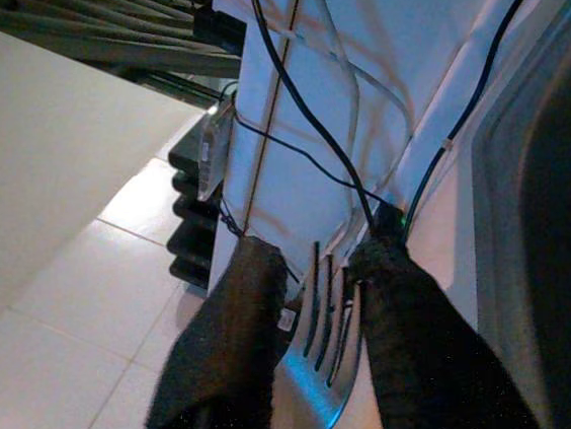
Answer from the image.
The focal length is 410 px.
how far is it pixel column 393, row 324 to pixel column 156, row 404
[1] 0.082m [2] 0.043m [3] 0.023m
2

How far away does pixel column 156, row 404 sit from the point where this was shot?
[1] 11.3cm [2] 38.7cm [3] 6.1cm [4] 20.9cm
3

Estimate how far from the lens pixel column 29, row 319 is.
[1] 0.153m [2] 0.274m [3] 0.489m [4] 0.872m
4

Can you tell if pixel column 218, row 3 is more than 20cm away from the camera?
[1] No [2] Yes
2

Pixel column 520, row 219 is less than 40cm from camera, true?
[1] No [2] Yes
2

